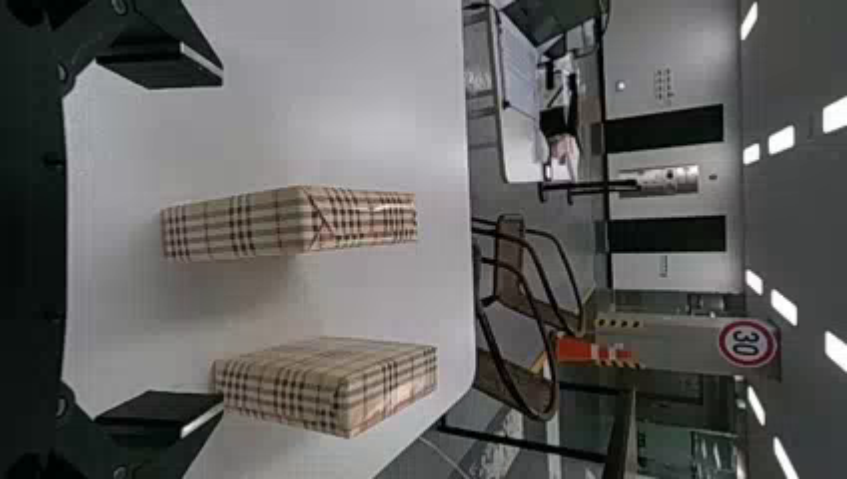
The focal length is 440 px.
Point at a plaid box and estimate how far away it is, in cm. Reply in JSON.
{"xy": [290, 226], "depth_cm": 19.2}
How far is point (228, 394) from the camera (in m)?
0.25
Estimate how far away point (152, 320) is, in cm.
23.0
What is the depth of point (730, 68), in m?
8.01
